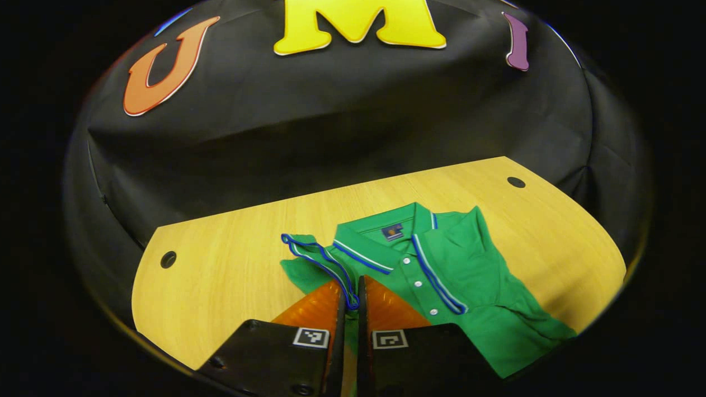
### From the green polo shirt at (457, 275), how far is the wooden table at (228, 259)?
About 307 mm.

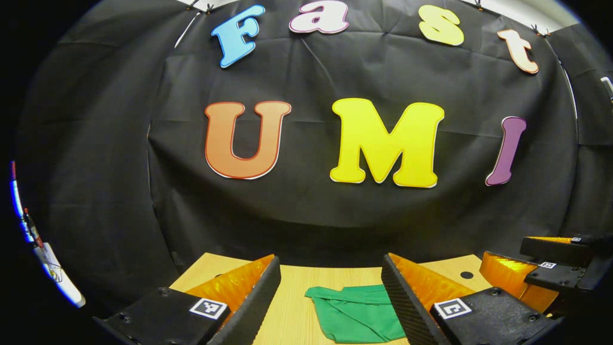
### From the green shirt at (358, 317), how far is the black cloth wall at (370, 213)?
About 321 mm.

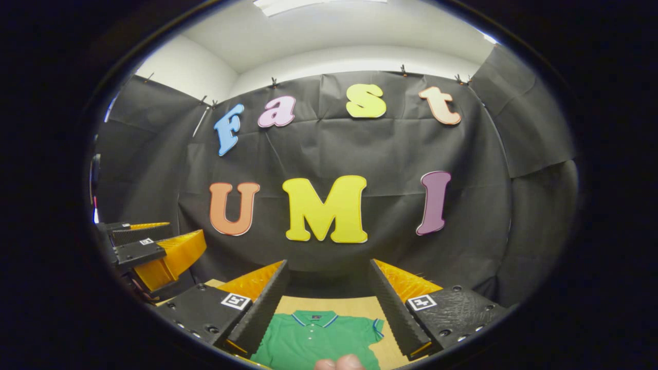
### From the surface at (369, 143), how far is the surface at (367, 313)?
About 786 mm.

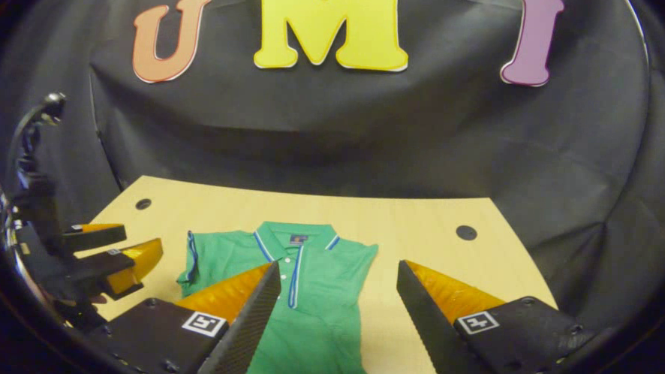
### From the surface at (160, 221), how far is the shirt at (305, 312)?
About 411 mm.

